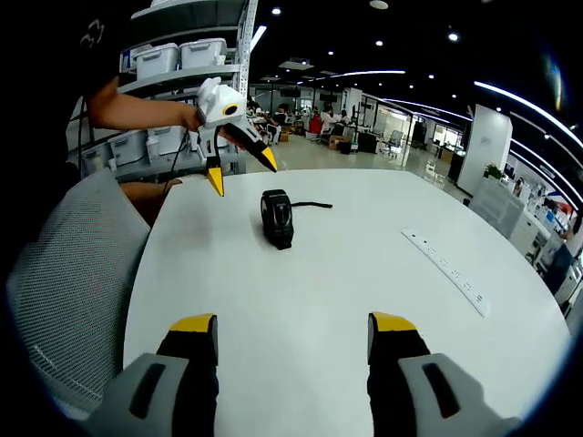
**Question:** What's the distance from my viewpoint to the spot at pixel (394, 99), in inches?
**Answer:** 188.9 inches

**Question:** Please tell me the depth of the spot at pixel (237, 282) as seen from the camera. I need it in inches.
**Answer:** 10.9 inches

**Question:** Next: the spot at pixel (322, 115) or the spot at pixel (348, 313), which is closer to the camera?
**Answer:** the spot at pixel (348, 313)

**Question:** what is distance between the spot at pixel (394, 99) and the spot at pixel (237, 282)
I need it in inches.
**Answer:** 280.0 inches

